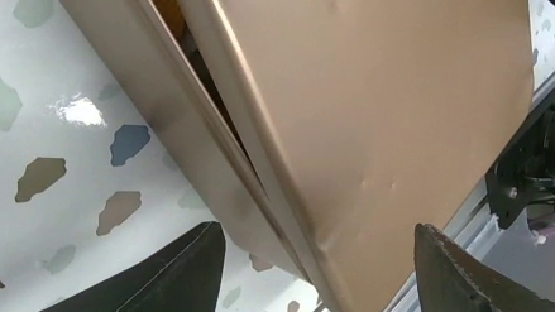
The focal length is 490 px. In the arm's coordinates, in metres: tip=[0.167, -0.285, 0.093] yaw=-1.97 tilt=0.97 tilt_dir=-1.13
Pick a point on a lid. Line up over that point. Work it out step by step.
Lid: pixel (349, 34)
Where the gripper would land: (252, 209)
Offset right in the image ≈ 0.023 m
Offset up in the image ≈ 0.059 m
Image right, in the arm's axes = (cos(yaw), sin(yaw)) = (cos(-1.97), sin(-1.97)) = (-0.389, -0.921)
Image up, in the arm's axes = (-sin(yaw), cos(yaw)) = (0.921, -0.389)
Move = offset right × image right + offset up × image up = 0.023 × (-0.389, -0.921) + 0.059 × (0.921, -0.389) = (0.045, -0.044) m
New position = tip + move = (0.167, -0.285) + (0.045, -0.044) = (0.212, -0.329) m
Distance to move = √(0.045² + (-0.044)²) = 0.063 m
Lined up to begin with (within 0.02 m)? 0.063 ≥ 0.02, so no
